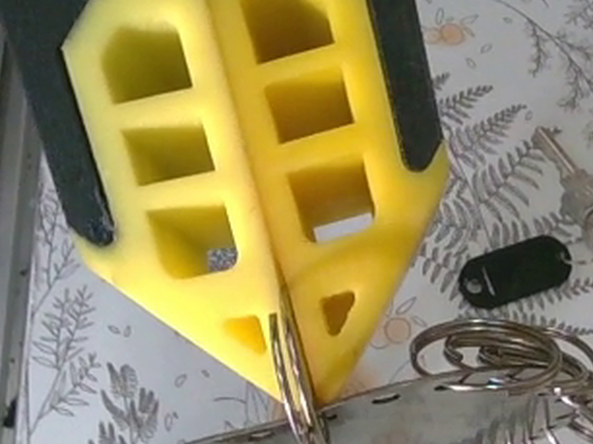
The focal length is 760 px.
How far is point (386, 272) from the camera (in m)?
0.103
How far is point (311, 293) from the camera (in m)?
0.102
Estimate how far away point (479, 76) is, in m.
0.359
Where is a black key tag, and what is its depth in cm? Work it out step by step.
Position in the image: (531, 266)
Opposite edges: (461, 290), (570, 254)
Span in the image = √((570 − 461)² + (290 − 254)²) = 115 px
Actual span ≈ 4.8 cm
Depth = focal length × actual span / span in the image = 760 × 4.8 / 115 = 31.7 cm
